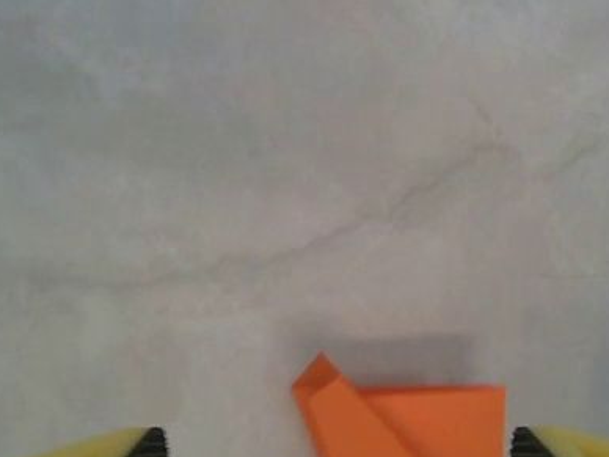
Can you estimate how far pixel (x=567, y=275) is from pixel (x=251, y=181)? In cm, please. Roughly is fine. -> 15 centimeters
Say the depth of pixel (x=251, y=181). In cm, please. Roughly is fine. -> 22 centimeters
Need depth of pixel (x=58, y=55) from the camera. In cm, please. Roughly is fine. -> 20 centimeters
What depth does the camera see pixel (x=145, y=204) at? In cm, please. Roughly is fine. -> 21 centimeters
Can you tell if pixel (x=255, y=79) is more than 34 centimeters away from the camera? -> No
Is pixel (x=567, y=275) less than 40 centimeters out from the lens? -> Yes
